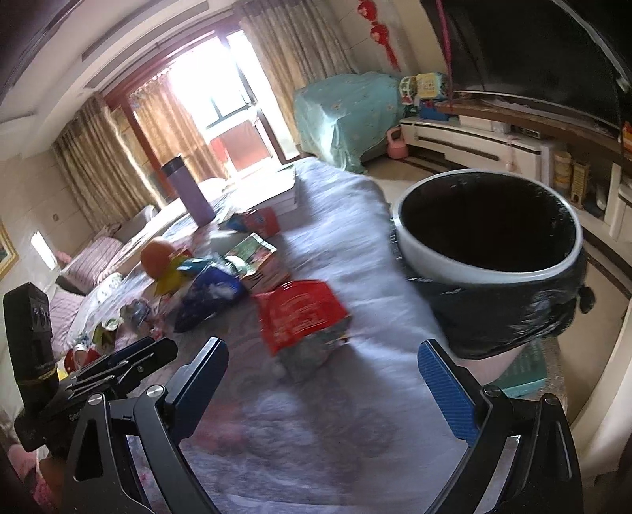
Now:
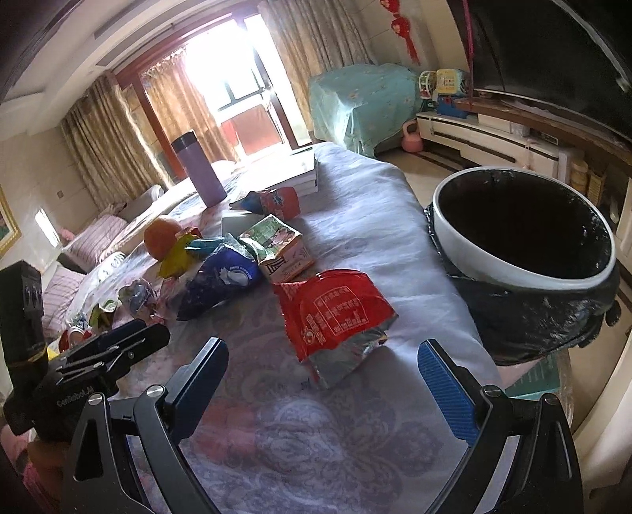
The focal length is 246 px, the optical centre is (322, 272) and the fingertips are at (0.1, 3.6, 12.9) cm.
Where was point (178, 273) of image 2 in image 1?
[173, 290]
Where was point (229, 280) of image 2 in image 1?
[216, 294]
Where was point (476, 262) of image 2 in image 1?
[430, 265]
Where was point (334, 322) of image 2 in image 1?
[294, 323]
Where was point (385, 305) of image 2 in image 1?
[342, 308]
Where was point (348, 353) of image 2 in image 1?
[314, 351]
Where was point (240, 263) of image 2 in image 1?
[225, 279]
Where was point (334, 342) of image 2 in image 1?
[294, 340]
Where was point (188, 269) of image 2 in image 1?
[181, 287]
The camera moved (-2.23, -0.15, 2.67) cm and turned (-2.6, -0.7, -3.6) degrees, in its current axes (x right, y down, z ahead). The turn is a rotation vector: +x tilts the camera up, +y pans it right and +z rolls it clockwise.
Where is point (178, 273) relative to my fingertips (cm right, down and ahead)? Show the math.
Same point in image 1: (173, 290)
Lens distortion: too large to triangulate
Depth by eye ≈ 23.7 cm
Right of the camera ≈ -15.8 cm
Down from the camera ≈ 0.1 cm
Offset = (right, down, depth) − fingertips = (-15.8, 0.1, 23.7) − (0.1, 3.6, 12.9) = (-15.9, -3.5, 10.8) cm
If I closed now, would that point be between the fingertips? no
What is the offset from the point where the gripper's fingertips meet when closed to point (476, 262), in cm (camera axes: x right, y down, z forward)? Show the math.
Same point in image 1: (430, 265)
Lens distortion: too large to triangulate
Depth by eye ≈ 14.0 cm
Right of the camera ≈ 10.3 cm
Down from the camera ≈ -0.7 cm
Offset = (right, down, depth) − fingertips = (10.3, -0.7, 14.0) − (0.1, 3.6, 12.9) = (10.2, -4.3, 1.1) cm
If I closed now, would that point be between the fingertips? no
